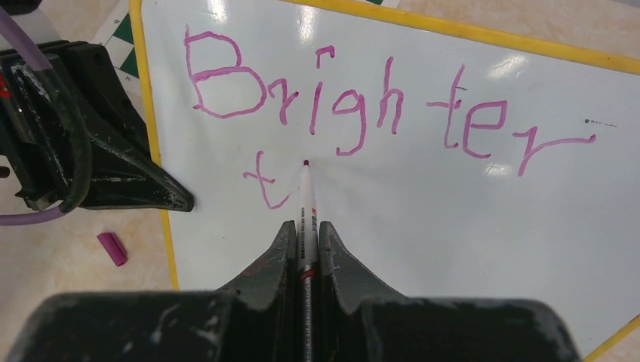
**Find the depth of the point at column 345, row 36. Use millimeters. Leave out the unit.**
159

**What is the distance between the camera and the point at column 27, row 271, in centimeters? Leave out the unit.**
35.9

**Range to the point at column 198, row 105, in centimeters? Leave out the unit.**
19.6

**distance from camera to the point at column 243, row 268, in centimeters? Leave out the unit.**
26.4

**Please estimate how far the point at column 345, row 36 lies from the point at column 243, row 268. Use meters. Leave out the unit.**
0.191

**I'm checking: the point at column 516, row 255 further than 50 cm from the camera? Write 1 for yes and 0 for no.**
0

